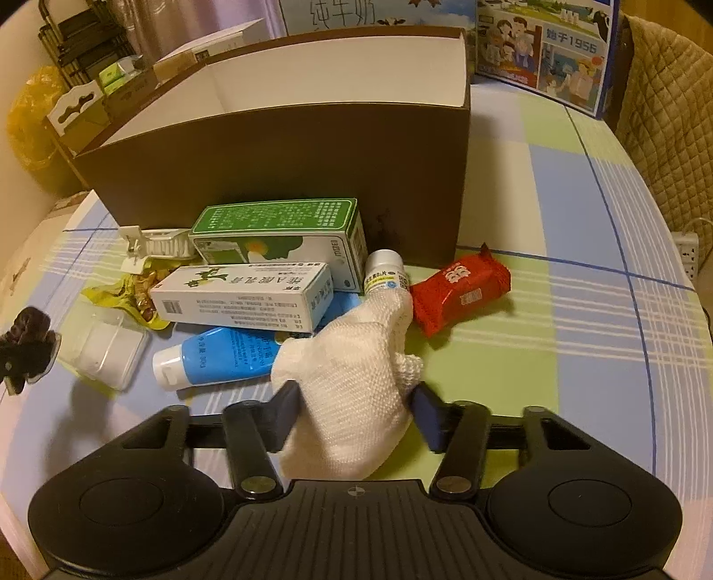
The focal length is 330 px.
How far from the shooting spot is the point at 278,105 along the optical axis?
381mm

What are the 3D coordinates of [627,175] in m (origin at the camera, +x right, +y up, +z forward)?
(0.309, 0.153, 0.261)

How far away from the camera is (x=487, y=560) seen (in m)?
0.04

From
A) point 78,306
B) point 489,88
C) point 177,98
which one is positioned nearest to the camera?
point 78,306

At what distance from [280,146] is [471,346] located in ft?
0.53

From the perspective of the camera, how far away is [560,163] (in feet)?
0.91

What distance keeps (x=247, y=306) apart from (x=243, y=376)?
0.04 metres

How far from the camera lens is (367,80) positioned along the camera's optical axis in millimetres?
326

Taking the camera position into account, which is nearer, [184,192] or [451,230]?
[451,230]

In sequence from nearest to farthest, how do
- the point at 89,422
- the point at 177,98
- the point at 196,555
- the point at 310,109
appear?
the point at 196,555, the point at 310,109, the point at 89,422, the point at 177,98

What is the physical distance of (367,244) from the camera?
222 mm

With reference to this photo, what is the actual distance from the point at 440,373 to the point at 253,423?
12.6cm

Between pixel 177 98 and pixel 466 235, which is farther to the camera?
pixel 177 98

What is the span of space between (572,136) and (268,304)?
398 mm

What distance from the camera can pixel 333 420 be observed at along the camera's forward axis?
130 millimetres

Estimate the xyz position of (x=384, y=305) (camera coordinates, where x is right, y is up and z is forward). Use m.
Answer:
(0.012, 0.002, 0.139)

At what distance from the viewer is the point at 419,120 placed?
0.446 ft

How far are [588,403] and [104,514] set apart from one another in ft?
0.72

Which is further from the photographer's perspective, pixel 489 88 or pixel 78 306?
pixel 489 88

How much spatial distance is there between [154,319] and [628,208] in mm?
435

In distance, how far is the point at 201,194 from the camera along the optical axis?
0.22 metres

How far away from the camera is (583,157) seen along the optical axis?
0.921 feet

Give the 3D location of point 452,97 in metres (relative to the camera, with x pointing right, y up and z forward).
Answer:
(0.112, 0.245, 0.318)
